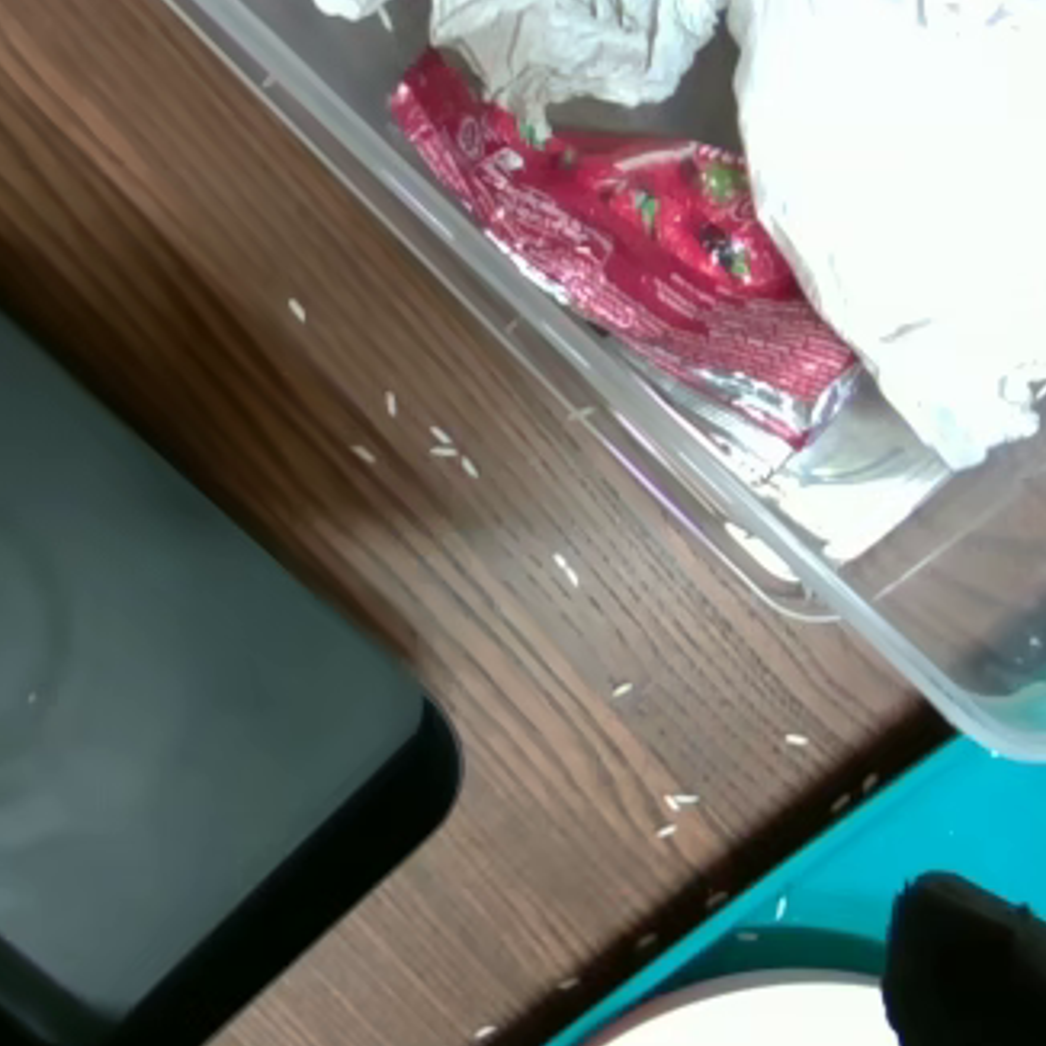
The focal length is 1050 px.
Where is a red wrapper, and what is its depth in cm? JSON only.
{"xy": [617, 216], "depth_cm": 23.3}
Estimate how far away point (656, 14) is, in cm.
23.7
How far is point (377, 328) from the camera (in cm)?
27.2
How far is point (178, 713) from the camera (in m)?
0.295
